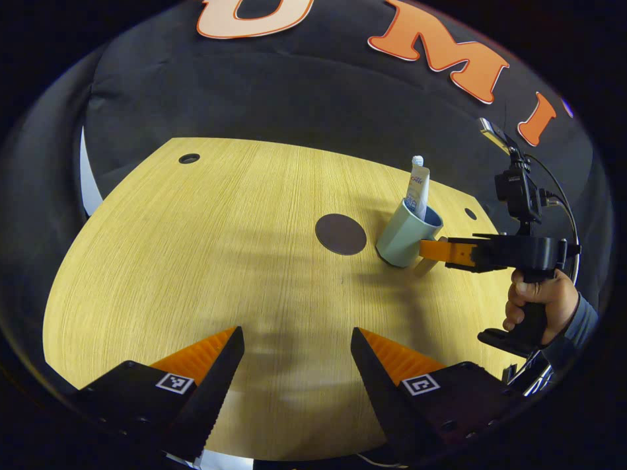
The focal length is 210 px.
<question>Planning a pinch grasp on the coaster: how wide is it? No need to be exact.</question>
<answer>3 inches</answer>
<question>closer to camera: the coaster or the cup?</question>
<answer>the cup</answer>
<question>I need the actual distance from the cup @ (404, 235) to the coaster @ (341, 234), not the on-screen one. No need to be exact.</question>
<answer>4 inches</answer>
